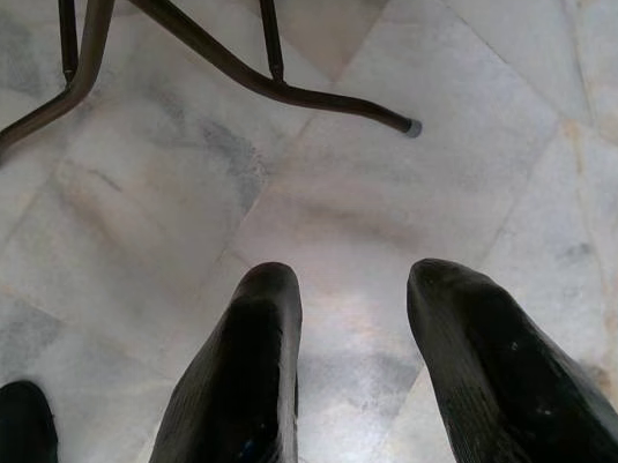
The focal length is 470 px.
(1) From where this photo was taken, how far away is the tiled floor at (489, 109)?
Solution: I'd estimate 73.9 cm.
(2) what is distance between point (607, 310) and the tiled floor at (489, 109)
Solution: They're about 35.6 cm apart.
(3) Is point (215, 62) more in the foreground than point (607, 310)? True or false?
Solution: true
